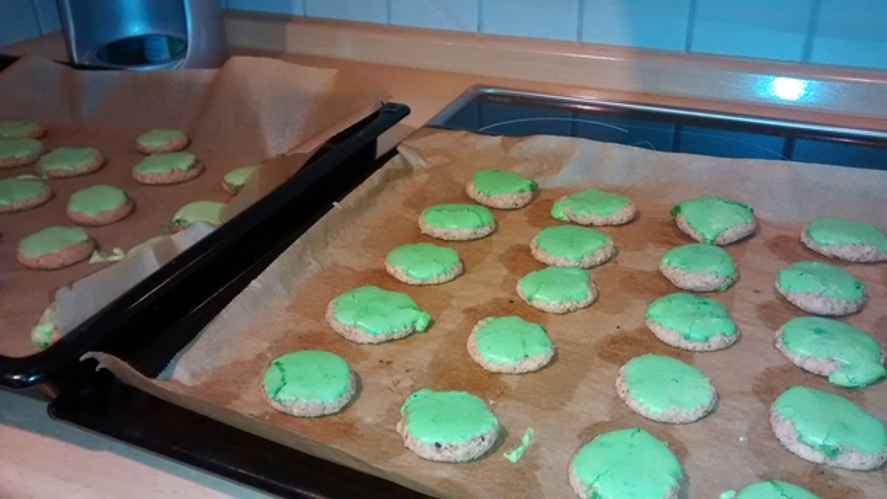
Please estimate the real-world length of the green icing at (831, 422), taking its longest visible dimension. No need to be exact.
=> About 51 millimeters.
Please estimate the real-world length of the round cookie at (832, 351), taking its longest visible dimension. No need to be exact.
=> About 53 millimeters.
How far does the camera sit from the green icing at (831, 422)? No need to be exact.
=> About 513 millimeters.
